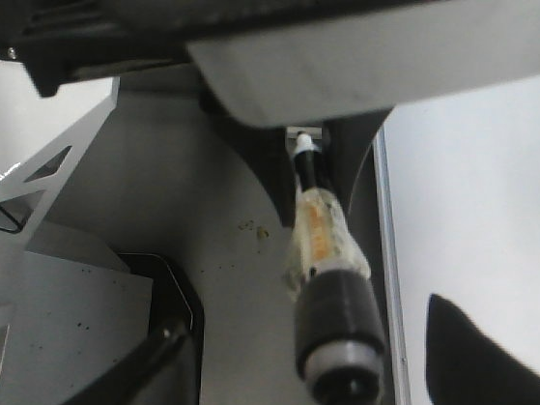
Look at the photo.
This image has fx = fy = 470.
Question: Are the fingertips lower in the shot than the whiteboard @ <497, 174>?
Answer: Yes.

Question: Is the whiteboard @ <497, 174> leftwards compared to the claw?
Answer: No

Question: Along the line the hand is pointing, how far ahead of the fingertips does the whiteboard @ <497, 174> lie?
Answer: Roughly 0.304 m.

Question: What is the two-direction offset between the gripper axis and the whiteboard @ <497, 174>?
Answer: 0.163 m right, 0.037 m down.

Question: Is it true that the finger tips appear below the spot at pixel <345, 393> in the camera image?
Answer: No.

